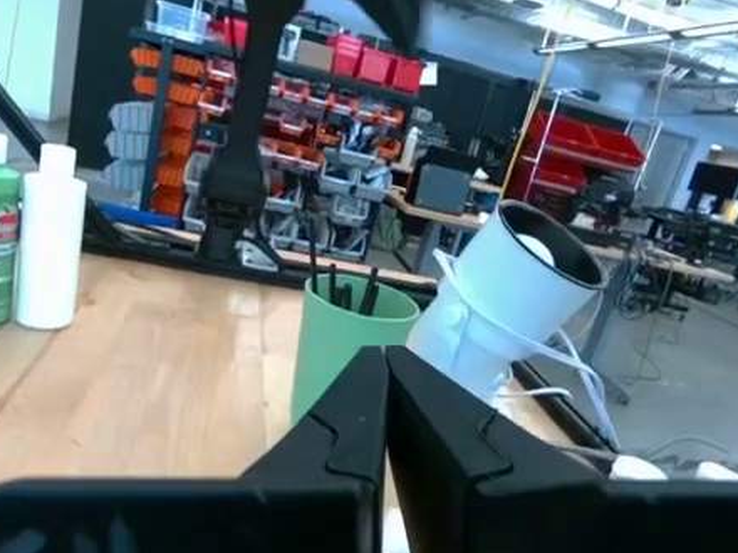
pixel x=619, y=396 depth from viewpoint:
2.92 m
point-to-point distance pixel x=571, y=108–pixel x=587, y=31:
0.62 m
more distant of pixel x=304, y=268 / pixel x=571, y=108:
pixel x=571, y=108
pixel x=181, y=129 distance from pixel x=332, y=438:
2.59 m
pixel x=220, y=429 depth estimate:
0.41 m
